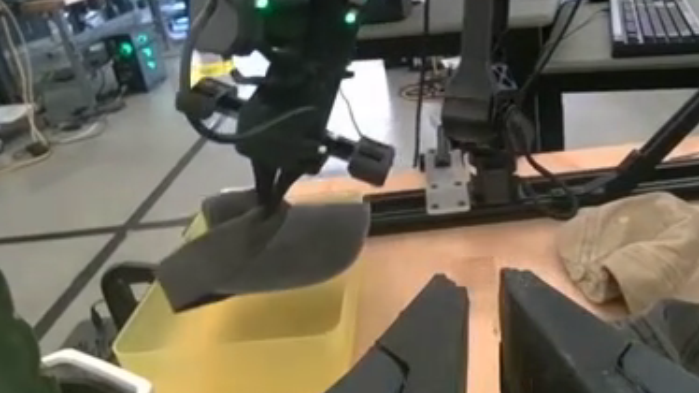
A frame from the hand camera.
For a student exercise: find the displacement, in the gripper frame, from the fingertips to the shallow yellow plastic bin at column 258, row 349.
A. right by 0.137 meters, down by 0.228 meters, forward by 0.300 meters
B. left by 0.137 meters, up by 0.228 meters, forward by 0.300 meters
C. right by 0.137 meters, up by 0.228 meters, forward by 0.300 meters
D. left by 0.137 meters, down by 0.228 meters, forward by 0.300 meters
D.
